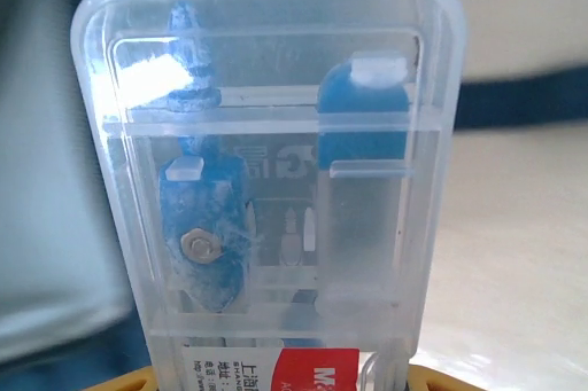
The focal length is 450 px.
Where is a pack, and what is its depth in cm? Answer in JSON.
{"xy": [265, 182], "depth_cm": 6.5}
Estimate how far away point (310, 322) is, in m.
0.074
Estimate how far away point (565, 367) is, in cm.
19.7
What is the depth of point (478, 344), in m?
0.212
